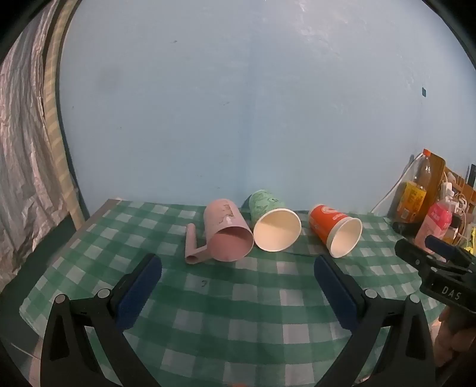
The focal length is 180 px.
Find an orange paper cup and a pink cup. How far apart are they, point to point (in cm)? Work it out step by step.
Orange paper cup: at (341, 237), depth ≈ 33.1 cm
Pink cup: at (228, 235), depth ≈ 32.1 cm
Difference across the image ≈ 23.1 cm
Depth difference = 33.1 − 32.1 = 1.0 cm
Total distance = √(difference across the image² + depth difference²) = √(23.1² + 1.0²) = 23.1 cm
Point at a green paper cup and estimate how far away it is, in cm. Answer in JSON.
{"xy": [276, 226], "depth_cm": 35.3}
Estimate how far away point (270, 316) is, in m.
0.205
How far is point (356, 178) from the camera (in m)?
0.419
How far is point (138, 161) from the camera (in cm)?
38.6
